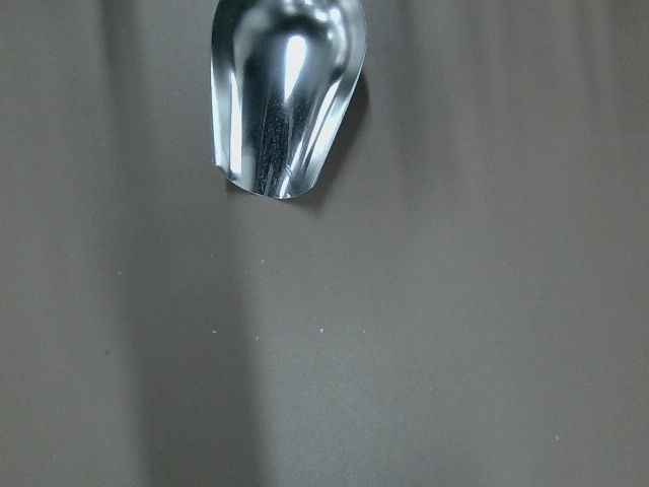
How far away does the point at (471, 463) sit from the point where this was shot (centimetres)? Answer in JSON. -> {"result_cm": 33.9}
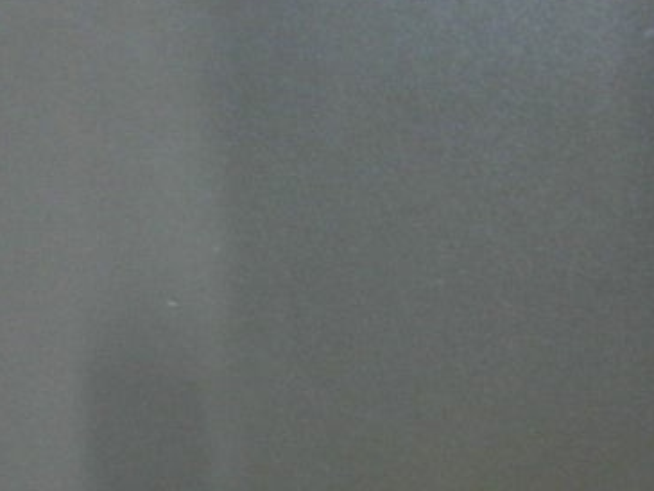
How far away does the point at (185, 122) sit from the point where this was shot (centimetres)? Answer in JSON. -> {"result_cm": 17.9}
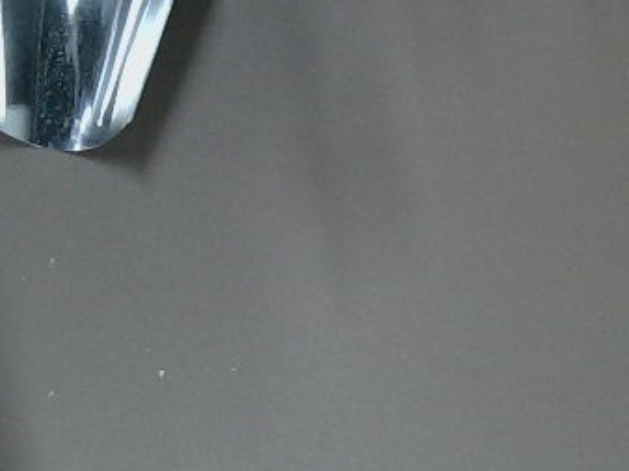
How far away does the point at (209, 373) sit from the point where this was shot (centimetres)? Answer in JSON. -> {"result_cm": 35.6}
